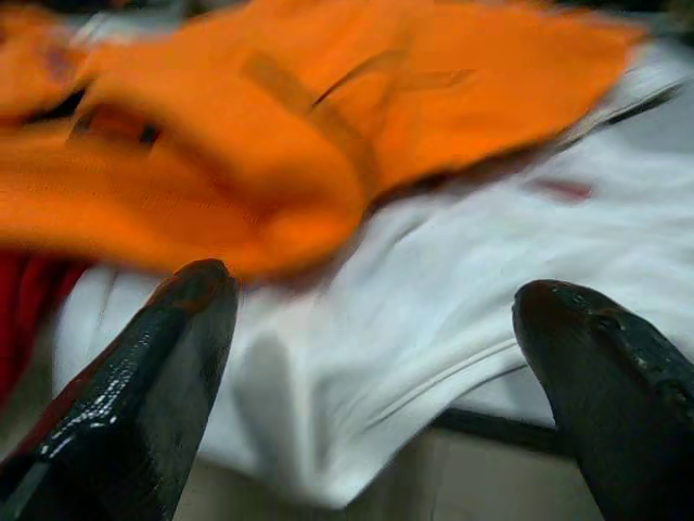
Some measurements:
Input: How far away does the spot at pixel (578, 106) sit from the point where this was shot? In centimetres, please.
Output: approximately 27.2 cm
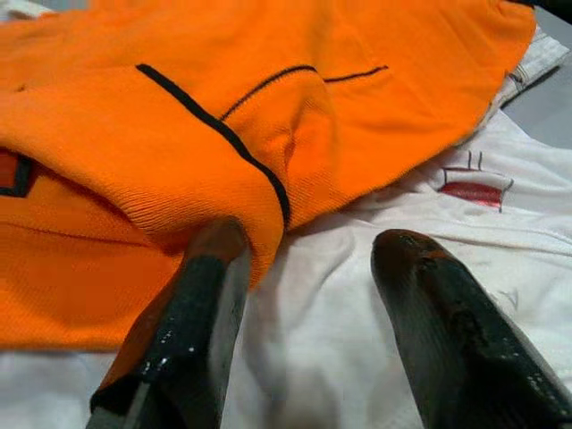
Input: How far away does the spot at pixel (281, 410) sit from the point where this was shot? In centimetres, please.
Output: approximately 10.5 cm
